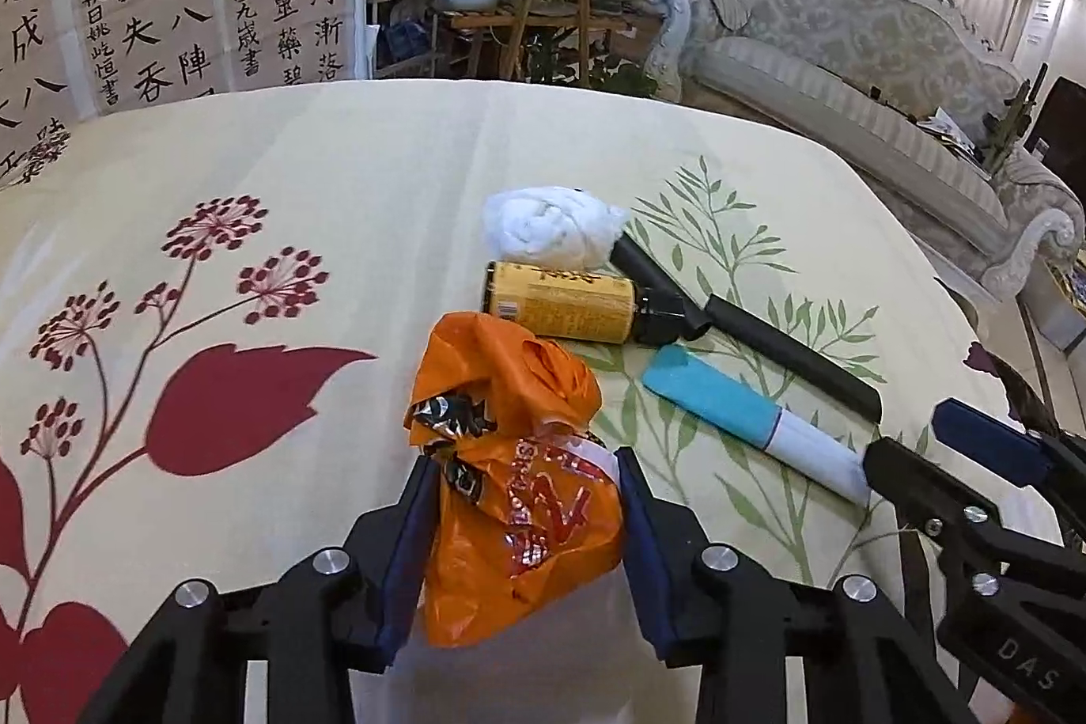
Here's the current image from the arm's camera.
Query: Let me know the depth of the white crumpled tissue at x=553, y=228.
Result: 16.3 cm.
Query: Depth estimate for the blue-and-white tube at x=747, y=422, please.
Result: 14.9 cm.
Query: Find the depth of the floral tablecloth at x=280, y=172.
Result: 23.0 cm.
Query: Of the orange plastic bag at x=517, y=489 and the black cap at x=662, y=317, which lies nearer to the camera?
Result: The orange plastic bag.
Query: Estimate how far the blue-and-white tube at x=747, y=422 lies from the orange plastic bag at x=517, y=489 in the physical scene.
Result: 9.3 cm.
